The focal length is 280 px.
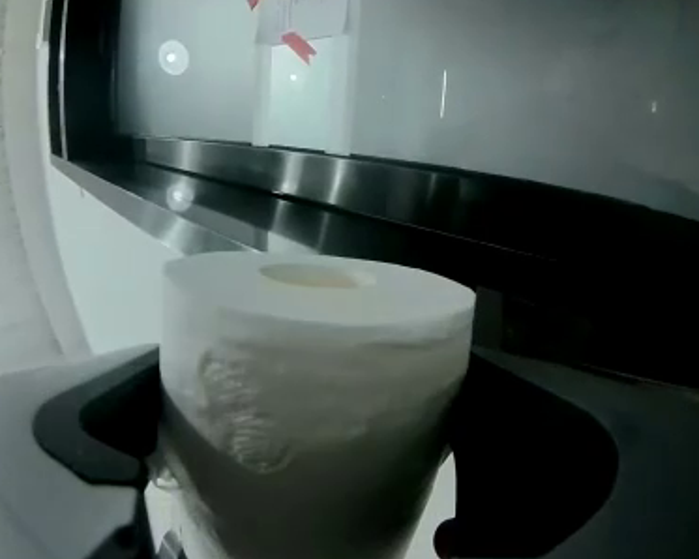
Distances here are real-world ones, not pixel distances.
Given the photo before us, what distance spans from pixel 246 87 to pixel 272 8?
0.607ft

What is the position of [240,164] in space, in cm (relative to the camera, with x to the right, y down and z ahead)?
(-25.3, -26.3, 58.9)

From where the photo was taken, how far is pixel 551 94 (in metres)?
0.29

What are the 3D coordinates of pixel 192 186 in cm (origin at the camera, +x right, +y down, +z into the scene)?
(-38.3, -21.4, 59.7)

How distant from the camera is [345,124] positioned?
448 mm

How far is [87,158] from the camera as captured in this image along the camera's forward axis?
900 mm

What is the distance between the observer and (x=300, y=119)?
484 mm

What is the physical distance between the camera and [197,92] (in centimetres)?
59.2

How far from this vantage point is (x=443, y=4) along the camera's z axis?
28.8cm

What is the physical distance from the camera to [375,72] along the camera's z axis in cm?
38.2

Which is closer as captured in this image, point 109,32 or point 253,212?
point 253,212

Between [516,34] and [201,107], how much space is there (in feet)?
2.43

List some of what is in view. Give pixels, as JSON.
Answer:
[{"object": "toilet paper roll", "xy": [313, 409]}]

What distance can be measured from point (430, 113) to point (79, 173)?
1216 millimetres

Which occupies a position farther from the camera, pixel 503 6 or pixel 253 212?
pixel 253 212

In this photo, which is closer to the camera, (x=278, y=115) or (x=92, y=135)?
(x=278, y=115)

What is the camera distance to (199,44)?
20.61 inches

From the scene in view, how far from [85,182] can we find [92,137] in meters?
0.45
